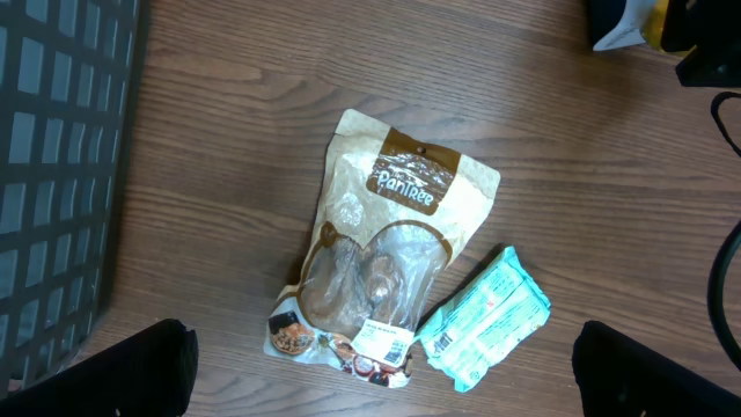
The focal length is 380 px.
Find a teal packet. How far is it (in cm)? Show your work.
Location: (484, 319)
Edges: (434, 368), (531, 279)
Apparent size = sqrt((531 - 434)^2 + (368 - 279)^2) = 132 px
True size: about 12.3 cm
Distance from the camera = focal length * true size / apparent size = 380 * 12.3 / 132 = 35.4 cm
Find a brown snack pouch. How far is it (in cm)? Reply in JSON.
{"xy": [388, 250], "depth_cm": 33.3}
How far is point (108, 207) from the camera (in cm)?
29.5
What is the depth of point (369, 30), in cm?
33.5
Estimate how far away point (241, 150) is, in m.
0.337
